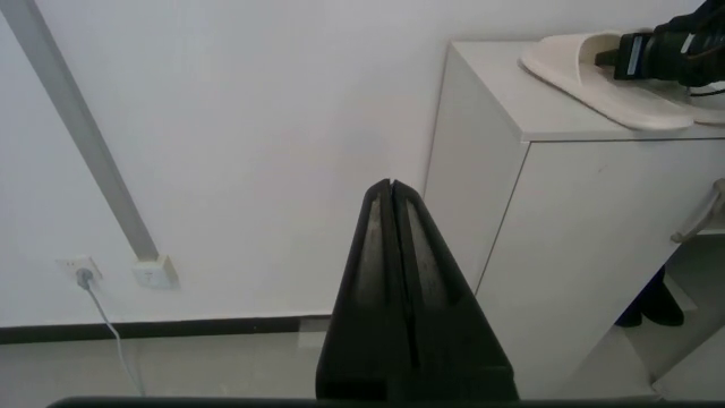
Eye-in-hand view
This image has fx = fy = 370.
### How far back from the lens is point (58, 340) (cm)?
79.3 centimetres, roughly.

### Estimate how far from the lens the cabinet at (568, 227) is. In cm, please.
About 36.4 centimetres.

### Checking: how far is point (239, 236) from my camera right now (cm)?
Maybe 65.9 centimetres.

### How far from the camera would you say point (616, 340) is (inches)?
It's 29.9 inches away.

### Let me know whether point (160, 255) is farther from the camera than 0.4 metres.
yes

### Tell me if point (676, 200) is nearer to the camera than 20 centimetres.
no

